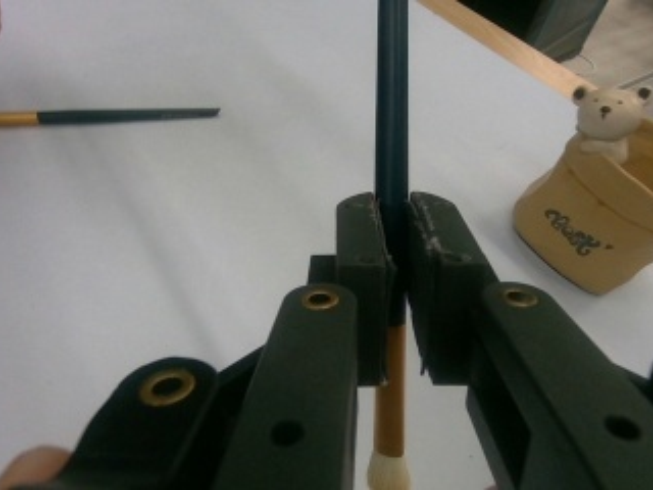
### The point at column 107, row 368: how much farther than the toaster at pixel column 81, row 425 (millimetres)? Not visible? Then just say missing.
missing

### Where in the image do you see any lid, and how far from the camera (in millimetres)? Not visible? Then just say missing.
missing

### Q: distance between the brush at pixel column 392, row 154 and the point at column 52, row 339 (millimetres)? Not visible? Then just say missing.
183

